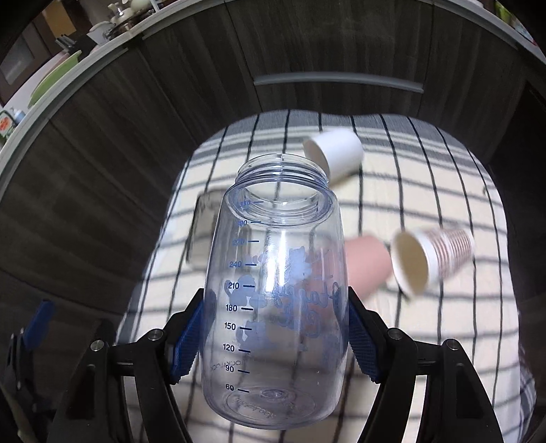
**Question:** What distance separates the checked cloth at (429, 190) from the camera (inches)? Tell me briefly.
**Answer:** Somewhere near 10.0 in.

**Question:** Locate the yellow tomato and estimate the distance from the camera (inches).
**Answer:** I can't answer that: there isn't a yellow tomato in the photo.

